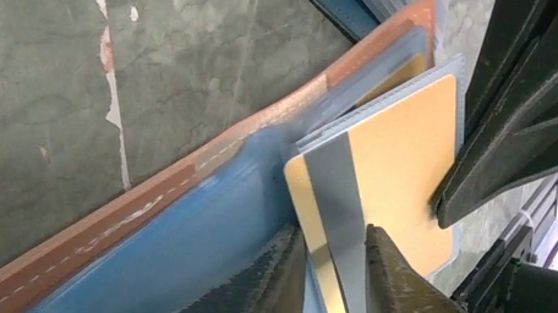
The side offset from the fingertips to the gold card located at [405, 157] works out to 20 mm right.
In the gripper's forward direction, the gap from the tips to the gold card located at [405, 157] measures 20 mm.
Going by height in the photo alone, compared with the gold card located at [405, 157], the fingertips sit lower.
